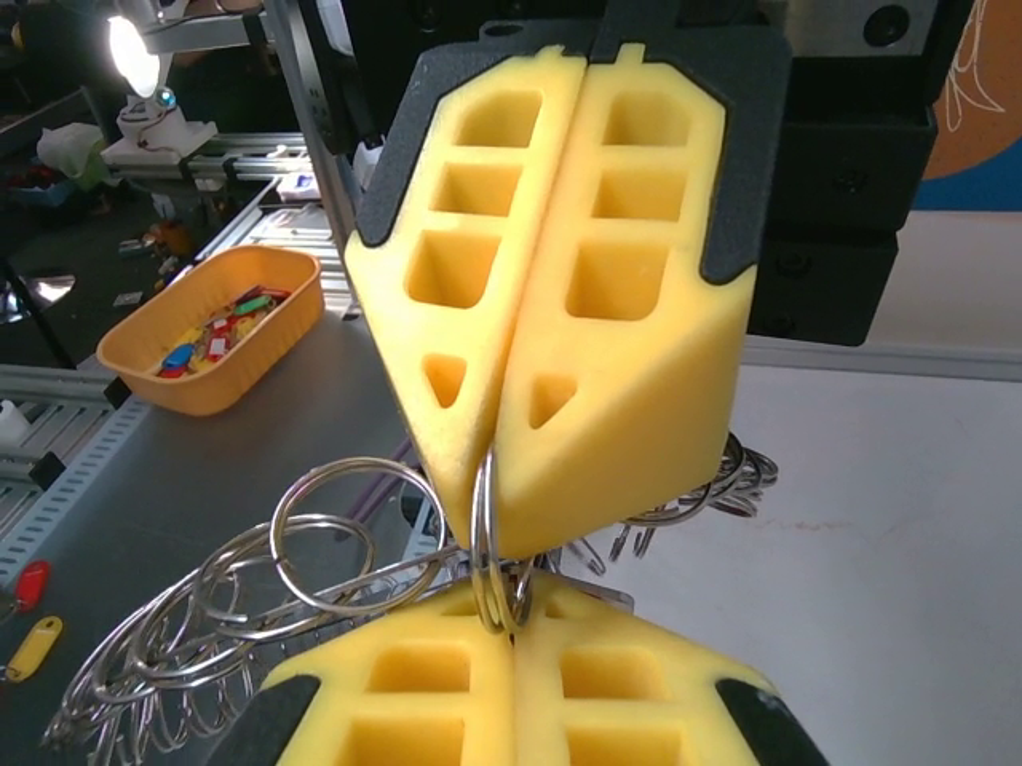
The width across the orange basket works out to 10 inches.
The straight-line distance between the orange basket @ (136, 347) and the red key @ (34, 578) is 11 inches.
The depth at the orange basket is 27 inches.
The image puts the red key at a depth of 21 inches.
